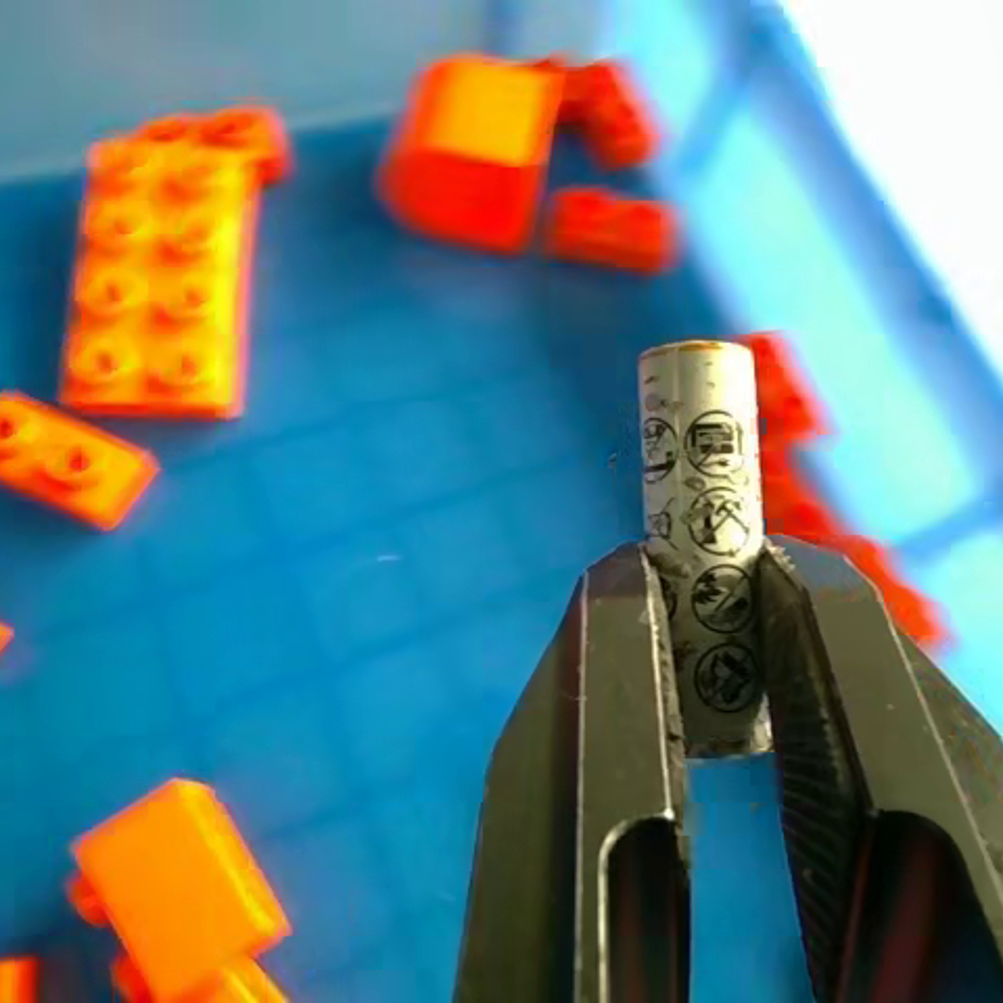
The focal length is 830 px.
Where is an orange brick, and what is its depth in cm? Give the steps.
Location: (19, 444)
Endpoints: (36, 501), (73, 419)
Size in pixels = √((73 − 36)² + (501 − 419)²) = 90 px
Physical size ≈ 1.7 cm
Depth = focal length × physical size ÷ size in pixels = 830 × 1.7 ÷ 90 = 15.7 cm
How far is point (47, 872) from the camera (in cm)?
13.9
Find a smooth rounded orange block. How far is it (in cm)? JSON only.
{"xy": [168, 872], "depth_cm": 13.2}
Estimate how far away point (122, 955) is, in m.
0.134
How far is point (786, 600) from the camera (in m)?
0.084
